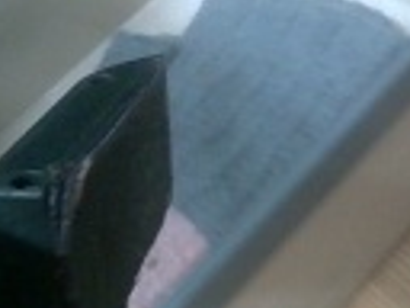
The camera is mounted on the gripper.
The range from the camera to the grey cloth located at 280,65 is 276 millimetres.
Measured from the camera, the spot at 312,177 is 155 millimetres away.
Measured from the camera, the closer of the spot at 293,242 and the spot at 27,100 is the spot at 293,242.
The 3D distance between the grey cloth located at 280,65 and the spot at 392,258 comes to 91 millimetres.
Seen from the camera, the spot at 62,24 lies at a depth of 318 millimetres.
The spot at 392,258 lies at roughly 227 millimetres from the camera.
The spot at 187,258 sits 253 millimetres from the camera.
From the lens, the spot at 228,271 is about 154 millimetres away.
